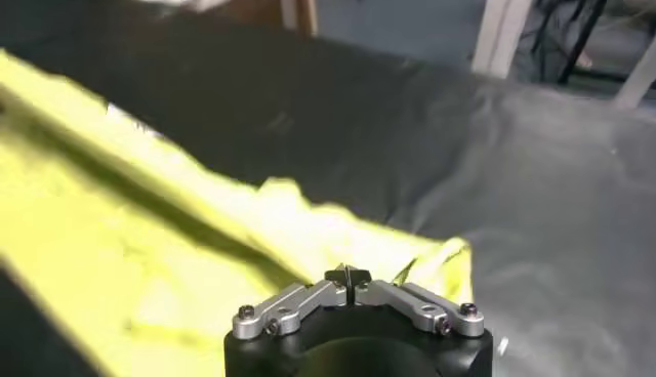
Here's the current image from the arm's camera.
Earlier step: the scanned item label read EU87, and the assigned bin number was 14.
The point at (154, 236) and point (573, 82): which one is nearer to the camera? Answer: the point at (154, 236)
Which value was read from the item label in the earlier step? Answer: The item label read EU87.
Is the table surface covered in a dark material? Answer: Yes, it is.
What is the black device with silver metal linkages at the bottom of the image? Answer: A robotic gripper.
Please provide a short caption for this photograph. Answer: A robotic gripper is positioned over a workspace in which a bright yellow fabric lies on a dark surface.
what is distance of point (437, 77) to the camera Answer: 47.4 centimeters
